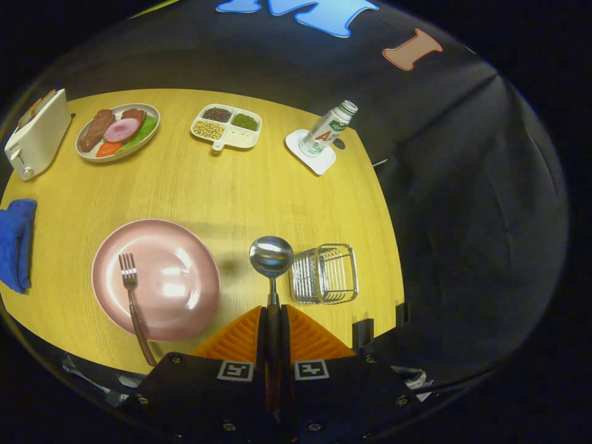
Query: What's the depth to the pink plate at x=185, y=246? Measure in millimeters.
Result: about 267mm
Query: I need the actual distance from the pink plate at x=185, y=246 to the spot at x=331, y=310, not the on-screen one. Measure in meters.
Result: about 0.305m
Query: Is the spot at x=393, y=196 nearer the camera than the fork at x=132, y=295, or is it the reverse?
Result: the fork at x=132, y=295
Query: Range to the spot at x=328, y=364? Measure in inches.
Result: about 2.4in
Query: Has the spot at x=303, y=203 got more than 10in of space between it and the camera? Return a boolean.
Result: true
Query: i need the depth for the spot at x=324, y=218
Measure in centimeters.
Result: about 45.2cm
